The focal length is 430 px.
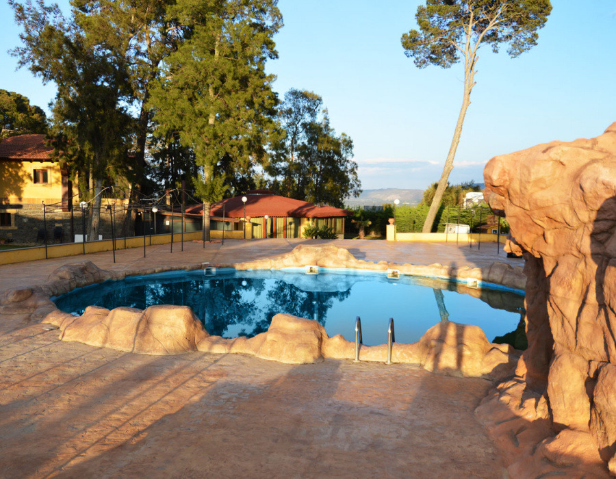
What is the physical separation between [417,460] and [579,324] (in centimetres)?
200

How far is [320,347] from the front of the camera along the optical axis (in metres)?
7.07

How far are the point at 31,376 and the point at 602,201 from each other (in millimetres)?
7078

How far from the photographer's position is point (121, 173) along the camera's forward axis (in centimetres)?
2339

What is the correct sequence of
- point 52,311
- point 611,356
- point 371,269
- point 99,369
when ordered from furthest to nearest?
point 371,269 → point 52,311 → point 99,369 → point 611,356

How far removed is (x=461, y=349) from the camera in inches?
253

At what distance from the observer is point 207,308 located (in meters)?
11.7

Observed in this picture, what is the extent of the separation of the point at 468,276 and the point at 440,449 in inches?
428

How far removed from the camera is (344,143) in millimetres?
38406

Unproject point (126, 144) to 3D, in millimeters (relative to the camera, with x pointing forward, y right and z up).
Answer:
(23172, -9692, 5092)

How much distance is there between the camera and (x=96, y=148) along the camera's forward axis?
73.3 feet

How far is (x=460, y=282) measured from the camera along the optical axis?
14.4m

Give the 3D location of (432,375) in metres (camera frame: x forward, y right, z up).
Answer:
(6.26, 1.80, -1.96)

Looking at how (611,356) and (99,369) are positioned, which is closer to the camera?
(611,356)

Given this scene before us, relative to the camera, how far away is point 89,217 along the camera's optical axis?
25.2 meters

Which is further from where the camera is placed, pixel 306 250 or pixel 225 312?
pixel 306 250

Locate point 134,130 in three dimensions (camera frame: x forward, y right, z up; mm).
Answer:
(23203, -9266, 5830)

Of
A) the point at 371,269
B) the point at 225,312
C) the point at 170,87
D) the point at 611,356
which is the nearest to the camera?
the point at 611,356

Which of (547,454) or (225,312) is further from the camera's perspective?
(225,312)

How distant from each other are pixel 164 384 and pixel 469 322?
766 centimetres

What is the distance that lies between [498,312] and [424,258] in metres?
6.20

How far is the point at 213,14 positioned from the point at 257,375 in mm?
23558

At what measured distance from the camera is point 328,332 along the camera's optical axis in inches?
383
